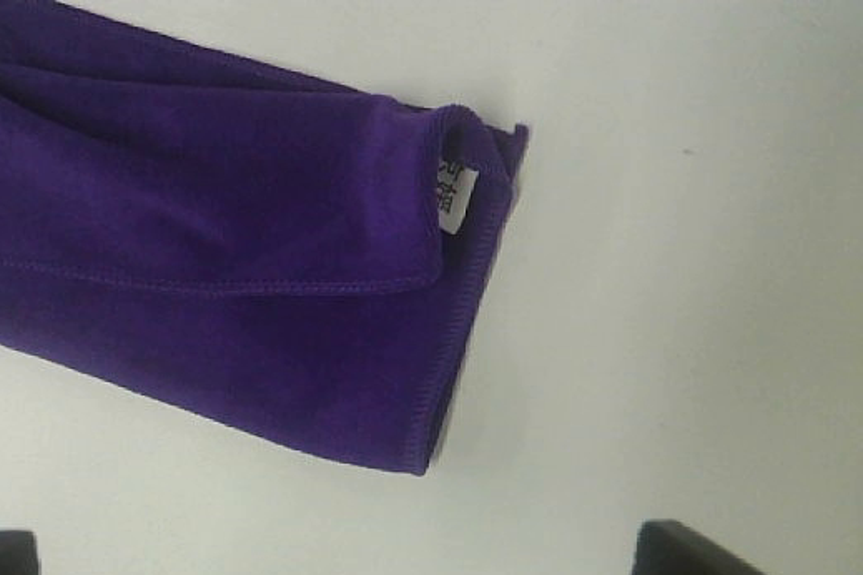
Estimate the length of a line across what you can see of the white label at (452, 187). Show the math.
Actual size ≈ 2.2 cm
Edge pixels: (440, 227), (460, 166)
Size in the image = sqrt((460 - 440)^2 + (227 - 166)^2) = 64 px
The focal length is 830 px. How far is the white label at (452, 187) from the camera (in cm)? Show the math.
Distance from the camera = focal length * actual size / size in the image = 830 * 2.2 / 64 = 28.5 cm
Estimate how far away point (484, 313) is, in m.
0.292
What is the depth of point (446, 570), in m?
0.297
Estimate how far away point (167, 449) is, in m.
0.307
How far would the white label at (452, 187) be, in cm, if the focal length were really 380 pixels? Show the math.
Distance from the camera = focal length * actual size / size in the image = 380 * 2.2 / 64 = 13.1 cm
